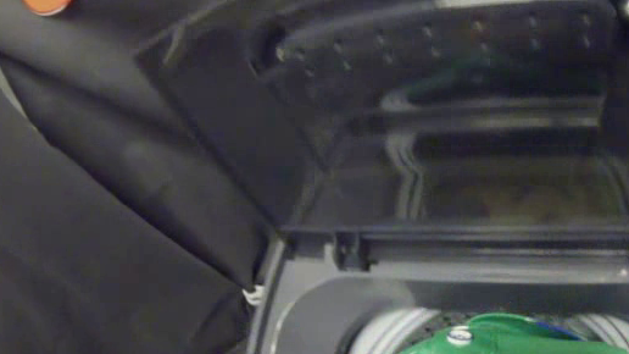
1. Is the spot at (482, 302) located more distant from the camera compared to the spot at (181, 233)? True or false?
false
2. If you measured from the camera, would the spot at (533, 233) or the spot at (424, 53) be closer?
the spot at (424, 53)
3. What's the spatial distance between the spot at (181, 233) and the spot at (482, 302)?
around 34.5 inches
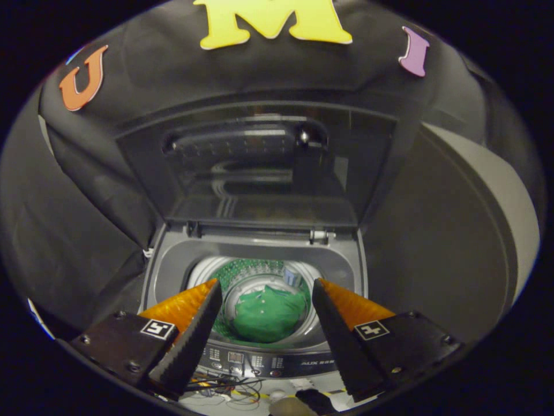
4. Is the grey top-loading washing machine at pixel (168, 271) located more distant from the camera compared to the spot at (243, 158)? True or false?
true
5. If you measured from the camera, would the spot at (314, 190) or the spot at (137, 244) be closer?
the spot at (314, 190)
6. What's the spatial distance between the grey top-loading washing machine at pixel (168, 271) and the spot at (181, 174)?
around 7.7 inches
